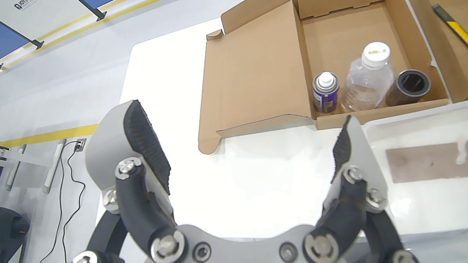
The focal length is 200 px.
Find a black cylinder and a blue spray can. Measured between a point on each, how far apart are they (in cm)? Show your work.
Black cylinder: at (412, 87), depth ~ 33.6 cm
Blue spray can: at (326, 94), depth ~ 35.0 cm
Difference across the image ~ 14.7 cm
Depth difference = 35.0 - 33.6 = 1.4 cm
Total distance = sqrt(difference across the image**2 + depth difference**2) = sqrt(14.7**2 + 1.4**2) = 14.8 cm
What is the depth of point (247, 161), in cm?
43.8
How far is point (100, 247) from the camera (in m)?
0.07
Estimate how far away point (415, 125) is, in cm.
36.3
